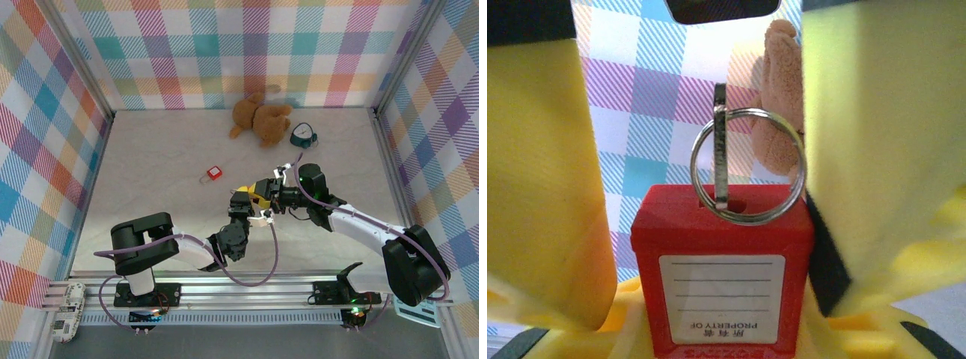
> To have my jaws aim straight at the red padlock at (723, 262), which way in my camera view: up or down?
up
